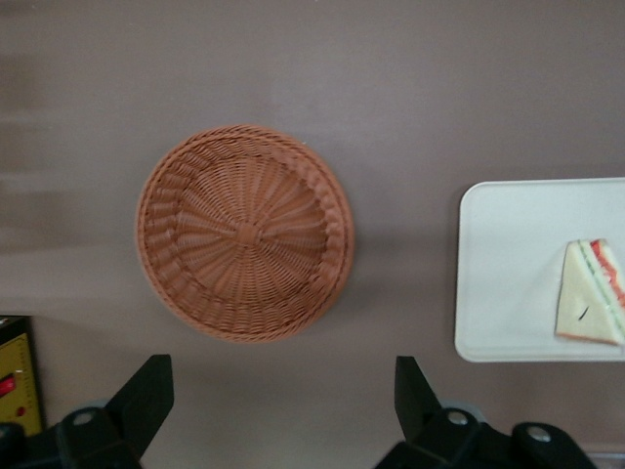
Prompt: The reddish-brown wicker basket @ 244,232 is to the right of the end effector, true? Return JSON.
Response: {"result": false}

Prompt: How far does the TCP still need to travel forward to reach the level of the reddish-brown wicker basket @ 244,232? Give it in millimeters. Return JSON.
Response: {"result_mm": 382}

